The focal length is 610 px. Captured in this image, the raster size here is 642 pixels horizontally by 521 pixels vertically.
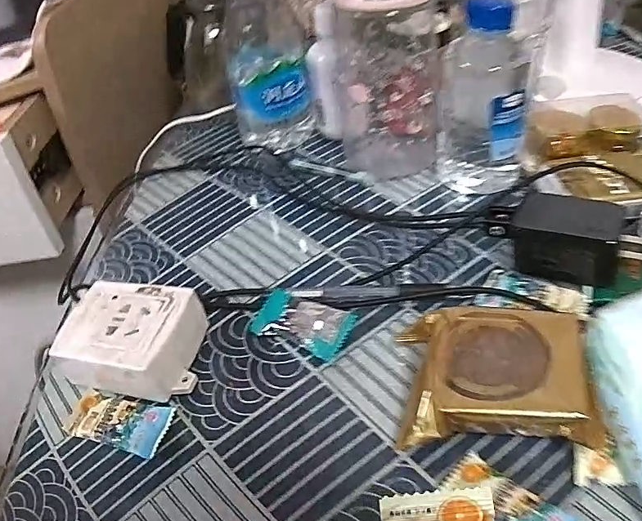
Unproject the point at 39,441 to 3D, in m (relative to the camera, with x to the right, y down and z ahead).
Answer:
(-0.173, 0.097, 0.328)

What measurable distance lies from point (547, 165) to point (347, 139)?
0.146 m

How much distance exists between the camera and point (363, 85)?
16.34 inches

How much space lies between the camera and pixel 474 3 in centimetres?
35.4

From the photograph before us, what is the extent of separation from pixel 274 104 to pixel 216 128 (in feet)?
0.295

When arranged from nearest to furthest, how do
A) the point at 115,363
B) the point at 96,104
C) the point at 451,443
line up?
the point at 451,443 < the point at 115,363 < the point at 96,104

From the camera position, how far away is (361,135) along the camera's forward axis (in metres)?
0.437

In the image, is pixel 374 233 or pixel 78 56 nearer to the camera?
pixel 374 233

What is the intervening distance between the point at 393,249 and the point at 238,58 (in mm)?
203

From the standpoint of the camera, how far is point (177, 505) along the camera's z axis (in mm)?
283

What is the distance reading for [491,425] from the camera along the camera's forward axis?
0.883 feet

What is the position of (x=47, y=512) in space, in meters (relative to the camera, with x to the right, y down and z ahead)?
(-0.157, 0.126, 0.292)

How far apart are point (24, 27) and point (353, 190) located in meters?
0.430

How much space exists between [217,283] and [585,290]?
0.761 feet

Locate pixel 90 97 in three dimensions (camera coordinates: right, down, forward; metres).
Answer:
(-0.227, -0.166, 0.552)

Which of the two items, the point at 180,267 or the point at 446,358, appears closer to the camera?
the point at 446,358

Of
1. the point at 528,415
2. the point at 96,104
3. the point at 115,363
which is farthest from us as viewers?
the point at 96,104

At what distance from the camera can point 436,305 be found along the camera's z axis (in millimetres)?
352

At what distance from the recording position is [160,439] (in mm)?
314

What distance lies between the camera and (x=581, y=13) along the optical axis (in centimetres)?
49.2

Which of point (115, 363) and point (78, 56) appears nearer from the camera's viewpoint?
point (115, 363)

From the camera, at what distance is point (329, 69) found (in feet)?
1.490

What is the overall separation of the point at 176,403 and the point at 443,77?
262 mm
